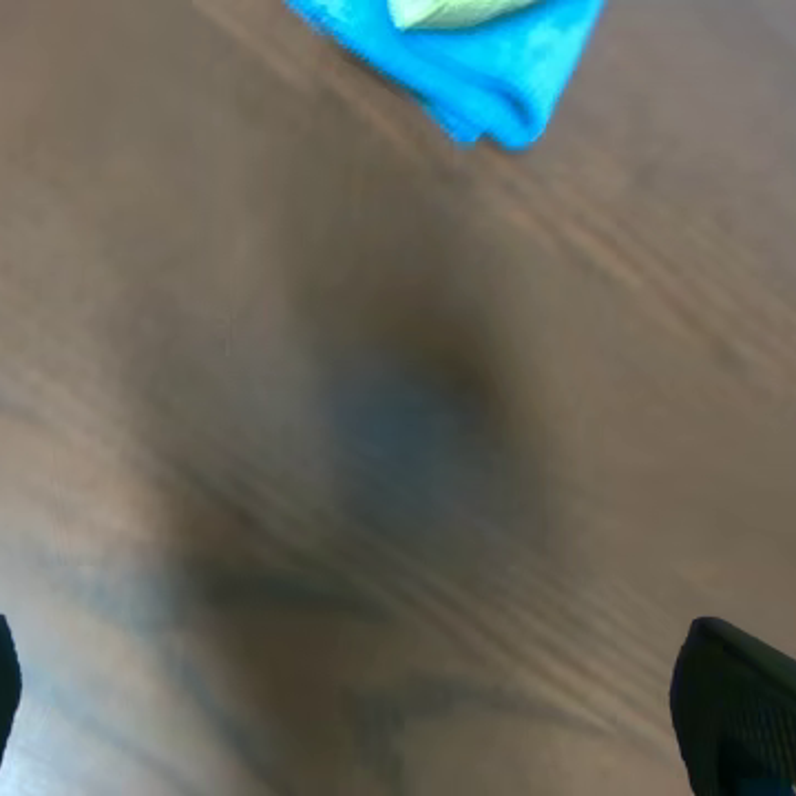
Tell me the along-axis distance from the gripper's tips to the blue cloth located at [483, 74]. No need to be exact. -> 11 in
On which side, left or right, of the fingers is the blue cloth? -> right
